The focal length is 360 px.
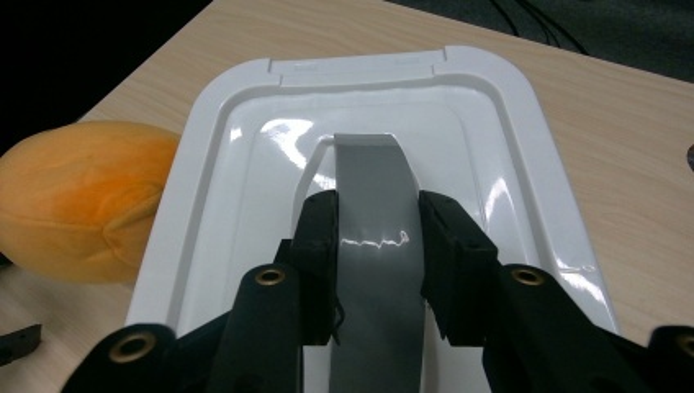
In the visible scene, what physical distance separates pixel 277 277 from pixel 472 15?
5.062 feet

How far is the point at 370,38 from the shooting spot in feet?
1.280

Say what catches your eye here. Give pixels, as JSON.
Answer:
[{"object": "grey arched strap handle", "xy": [372, 172]}]

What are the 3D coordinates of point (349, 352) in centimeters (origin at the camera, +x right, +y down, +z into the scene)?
(0.1, 3.8, 8.7)

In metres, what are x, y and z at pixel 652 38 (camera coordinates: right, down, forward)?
(1.046, -0.543, 1.204)

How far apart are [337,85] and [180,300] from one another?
0.422 ft

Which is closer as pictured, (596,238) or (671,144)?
(596,238)

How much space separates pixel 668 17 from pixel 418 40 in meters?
1.438

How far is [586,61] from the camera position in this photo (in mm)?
349

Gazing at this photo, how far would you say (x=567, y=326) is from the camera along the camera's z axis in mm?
57

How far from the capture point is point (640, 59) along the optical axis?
116.5cm

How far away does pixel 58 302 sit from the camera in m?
0.279

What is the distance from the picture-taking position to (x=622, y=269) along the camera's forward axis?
251 millimetres

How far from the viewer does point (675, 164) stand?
0.286 m

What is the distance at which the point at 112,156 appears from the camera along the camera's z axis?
0.198 meters

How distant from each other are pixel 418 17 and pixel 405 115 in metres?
0.276

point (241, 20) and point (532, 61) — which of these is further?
point (241, 20)

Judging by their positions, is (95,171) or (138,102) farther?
(138,102)
